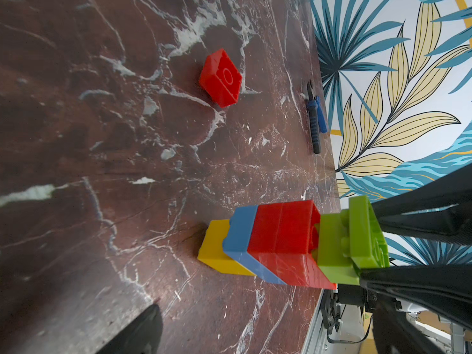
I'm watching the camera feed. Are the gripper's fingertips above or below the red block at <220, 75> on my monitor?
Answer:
below
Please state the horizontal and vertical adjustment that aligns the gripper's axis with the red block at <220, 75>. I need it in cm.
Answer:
left: 4.2 cm, then up: 8.7 cm
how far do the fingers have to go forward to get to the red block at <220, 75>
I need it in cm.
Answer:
15.2 cm
